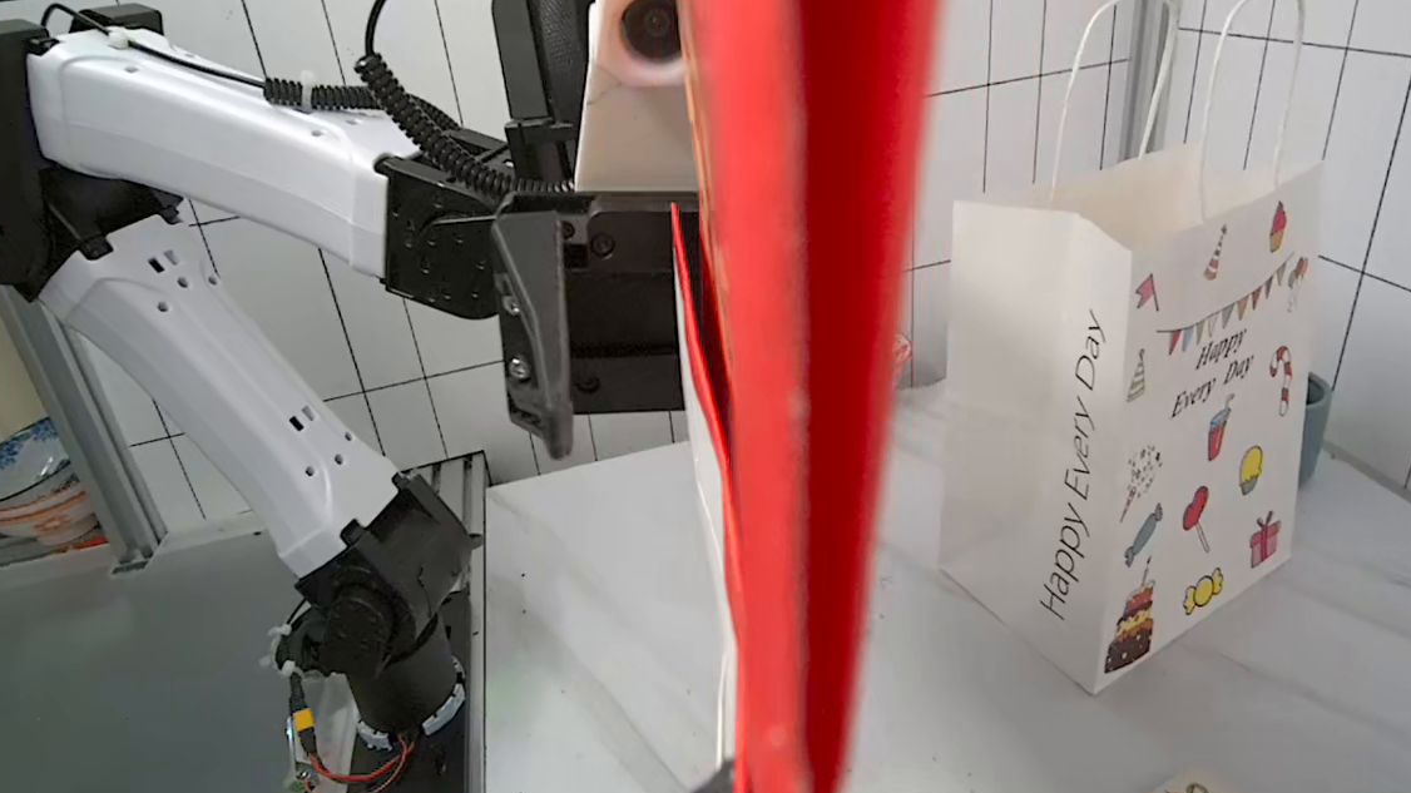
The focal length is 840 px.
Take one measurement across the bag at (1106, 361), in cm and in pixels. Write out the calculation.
True size ≈ 22.6 cm
Opposite edges: (949, 353), (1302, 372)
Size in pixels = √((1302 − 949)² + (372 − 353)²) = 354 px
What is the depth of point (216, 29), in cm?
62.0
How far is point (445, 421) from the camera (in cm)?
80.8
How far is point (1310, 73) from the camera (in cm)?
68.8
